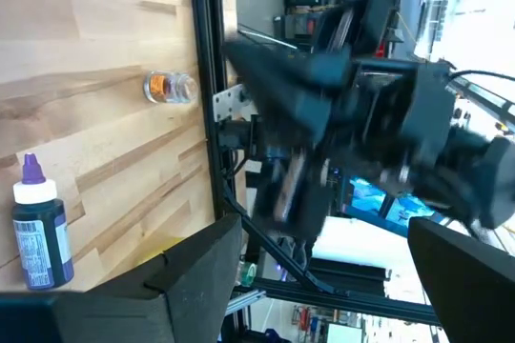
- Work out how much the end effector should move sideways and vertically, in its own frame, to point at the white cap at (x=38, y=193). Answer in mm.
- Left 229 millimeters / down 48 millimeters.
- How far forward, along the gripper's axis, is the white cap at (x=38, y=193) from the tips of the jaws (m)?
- Approx. 0.138 meters.
